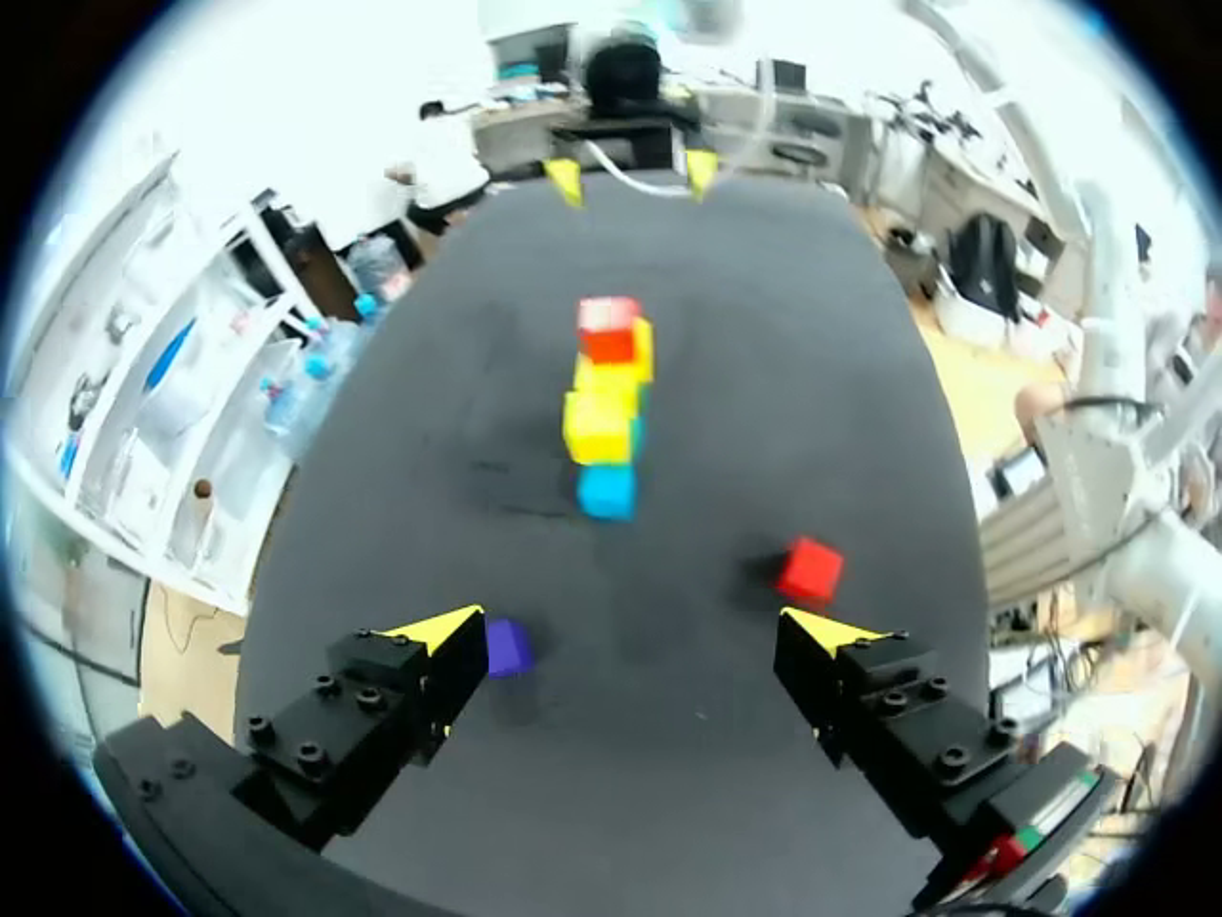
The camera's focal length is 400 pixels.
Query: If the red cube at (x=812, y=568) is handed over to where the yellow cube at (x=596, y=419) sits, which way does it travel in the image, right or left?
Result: Left.
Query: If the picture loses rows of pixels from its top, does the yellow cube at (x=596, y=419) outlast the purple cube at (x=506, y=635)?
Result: No.
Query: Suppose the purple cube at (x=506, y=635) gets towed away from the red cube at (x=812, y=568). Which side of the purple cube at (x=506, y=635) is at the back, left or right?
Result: Right.
